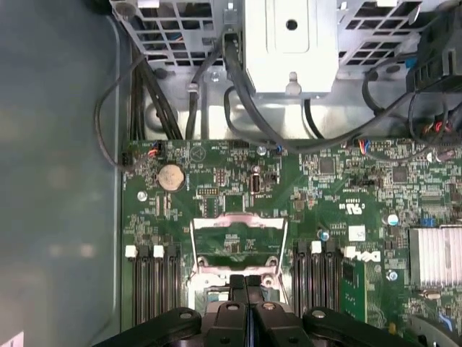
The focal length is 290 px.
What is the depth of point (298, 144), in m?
0.225
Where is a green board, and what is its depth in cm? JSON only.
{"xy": [336, 191], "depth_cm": 22.5}
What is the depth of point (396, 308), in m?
0.219
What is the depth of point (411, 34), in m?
0.189
